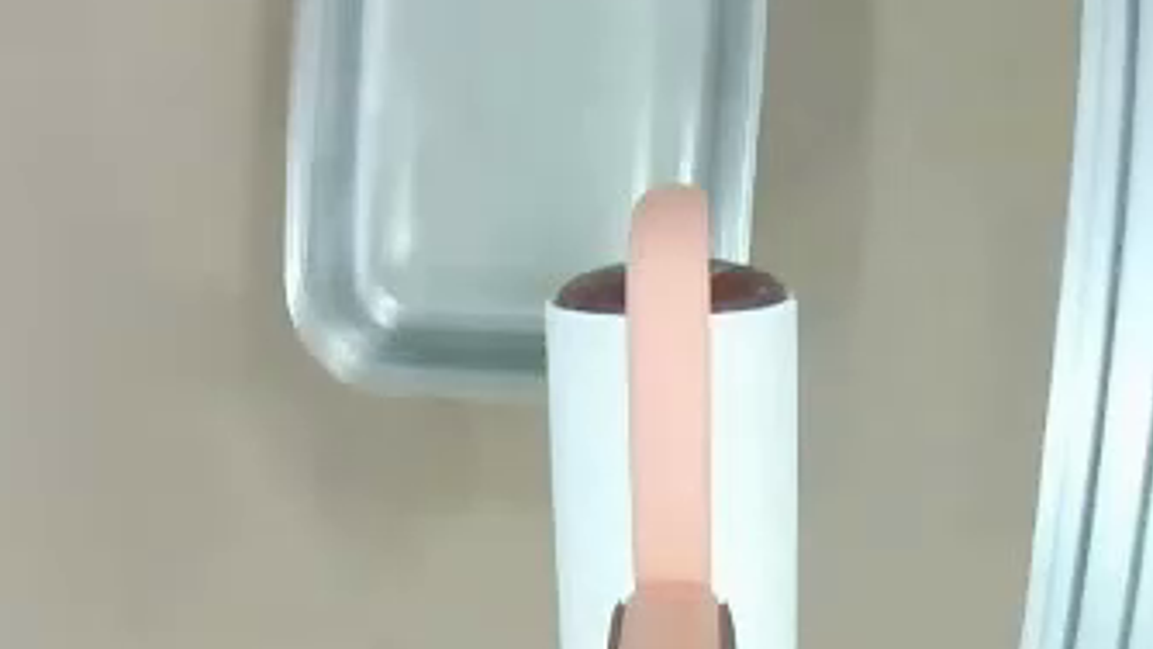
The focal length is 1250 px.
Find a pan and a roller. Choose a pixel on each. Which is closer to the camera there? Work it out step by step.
Pan: pixel (526, 39), depth ~ 34.1 cm
Roller: pixel (678, 457), depth ~ 17.6 cm
Comparison: 17.6 < 34.1
Closer: roller
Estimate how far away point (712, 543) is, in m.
0.193
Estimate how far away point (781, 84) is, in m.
0.391
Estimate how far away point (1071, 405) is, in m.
0.566
